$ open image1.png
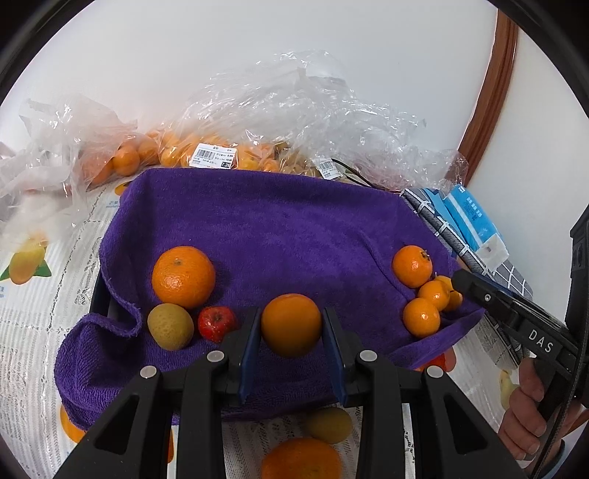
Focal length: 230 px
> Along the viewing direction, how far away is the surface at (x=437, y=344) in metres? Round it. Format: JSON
{"answer_m": 0.13}
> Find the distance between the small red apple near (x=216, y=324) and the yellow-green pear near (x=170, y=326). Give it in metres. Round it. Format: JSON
{"answer_m": 0.03}
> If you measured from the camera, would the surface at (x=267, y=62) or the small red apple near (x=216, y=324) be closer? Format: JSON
{"answer": "small red apple near (x=216, y=324)"}
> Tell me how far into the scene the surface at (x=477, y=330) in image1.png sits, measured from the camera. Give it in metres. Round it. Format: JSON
{"answer_m": 0.20}
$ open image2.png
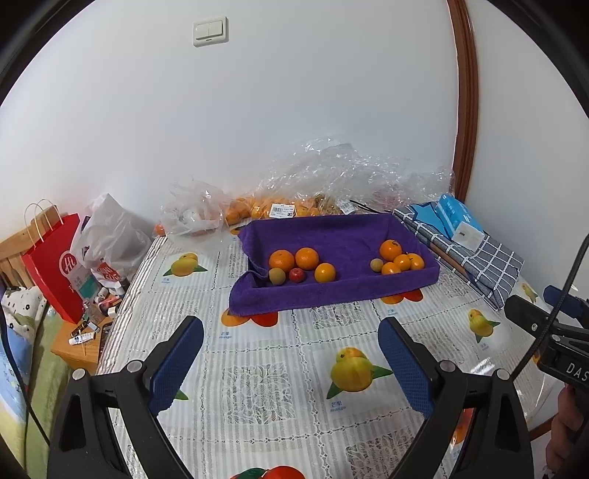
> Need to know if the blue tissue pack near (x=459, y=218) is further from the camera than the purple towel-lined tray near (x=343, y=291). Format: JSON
{"answer": true}
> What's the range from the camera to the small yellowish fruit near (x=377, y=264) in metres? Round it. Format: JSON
{"answer_m": 0.37}
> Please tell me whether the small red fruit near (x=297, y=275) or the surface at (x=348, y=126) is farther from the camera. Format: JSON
{"answer": "surface at (x=348, y=126)"}
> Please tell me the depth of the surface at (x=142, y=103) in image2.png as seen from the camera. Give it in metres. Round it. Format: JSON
{"answer_m": 0.40}
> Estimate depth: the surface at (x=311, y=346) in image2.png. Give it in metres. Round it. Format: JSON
{"answer_m": 0.27}
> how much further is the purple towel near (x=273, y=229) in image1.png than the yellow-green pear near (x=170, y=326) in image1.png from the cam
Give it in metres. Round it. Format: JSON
{"answer_m": 0.11}
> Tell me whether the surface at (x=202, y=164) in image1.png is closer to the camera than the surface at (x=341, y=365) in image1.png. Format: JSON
{"answer": false}
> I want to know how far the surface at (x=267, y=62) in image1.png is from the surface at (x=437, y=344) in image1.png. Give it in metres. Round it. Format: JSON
{"answer_m": 0.42}
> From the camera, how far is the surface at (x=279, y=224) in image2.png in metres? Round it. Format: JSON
{"answer_m": 0.47}
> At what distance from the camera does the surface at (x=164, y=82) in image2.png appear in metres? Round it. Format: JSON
{"answer_m": 0.38}
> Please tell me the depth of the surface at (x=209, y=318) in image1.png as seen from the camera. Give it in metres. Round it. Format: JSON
{"answer_m": 0.12}
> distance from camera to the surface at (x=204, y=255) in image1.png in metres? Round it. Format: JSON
{"answer_m": 0.14}
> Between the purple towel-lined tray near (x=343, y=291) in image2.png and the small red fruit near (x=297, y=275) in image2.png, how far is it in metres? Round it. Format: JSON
{"answer_m": 0.08}
